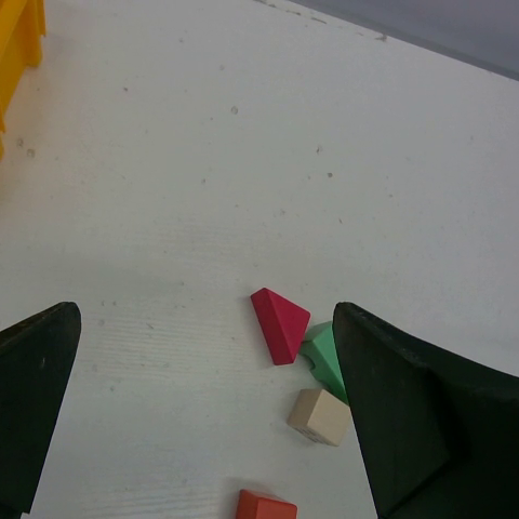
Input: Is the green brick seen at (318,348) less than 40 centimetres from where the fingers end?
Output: yes
